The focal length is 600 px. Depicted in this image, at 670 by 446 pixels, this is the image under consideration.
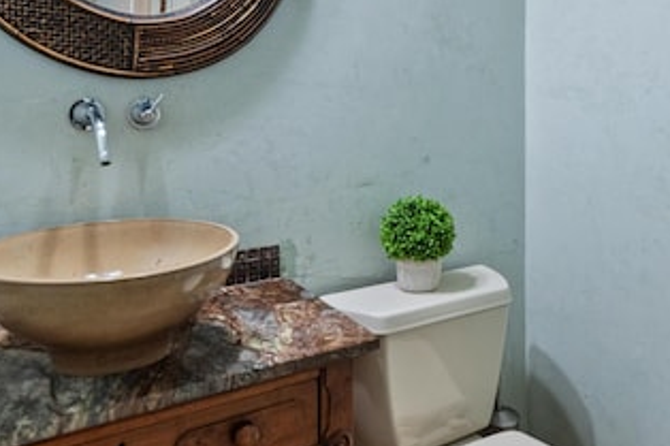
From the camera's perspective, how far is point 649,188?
4.63ft

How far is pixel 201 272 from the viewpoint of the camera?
971mm

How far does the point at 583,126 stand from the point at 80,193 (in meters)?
1.25

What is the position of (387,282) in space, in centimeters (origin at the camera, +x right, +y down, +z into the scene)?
(15, 15, 163)

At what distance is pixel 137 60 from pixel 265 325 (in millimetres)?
604

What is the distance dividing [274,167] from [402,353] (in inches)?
20.6

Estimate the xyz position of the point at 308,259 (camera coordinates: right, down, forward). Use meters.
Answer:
(-0.06, 0.08, 1.56)

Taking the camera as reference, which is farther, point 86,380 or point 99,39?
point 99,39

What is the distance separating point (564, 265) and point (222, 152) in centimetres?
101

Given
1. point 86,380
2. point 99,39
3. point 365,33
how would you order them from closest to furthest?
point 86,380, point 99,39, point 365,33

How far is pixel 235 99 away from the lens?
4.61ft

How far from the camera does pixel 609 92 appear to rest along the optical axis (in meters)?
1.48

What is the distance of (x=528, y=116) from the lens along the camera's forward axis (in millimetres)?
1757

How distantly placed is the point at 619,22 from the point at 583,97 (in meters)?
0.23

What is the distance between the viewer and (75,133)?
4.25 feet

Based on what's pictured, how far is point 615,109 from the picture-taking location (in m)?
1.47

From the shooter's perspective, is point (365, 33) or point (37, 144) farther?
point (365, 33)

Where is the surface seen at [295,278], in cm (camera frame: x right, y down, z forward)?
(-9, 13, 155)

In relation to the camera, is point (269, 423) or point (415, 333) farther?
point (415, 333)

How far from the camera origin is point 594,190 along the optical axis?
1.57m

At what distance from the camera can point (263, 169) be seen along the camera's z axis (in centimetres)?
146

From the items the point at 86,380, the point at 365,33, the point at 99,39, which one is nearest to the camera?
the point at 86,380

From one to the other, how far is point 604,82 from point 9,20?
1.36 m
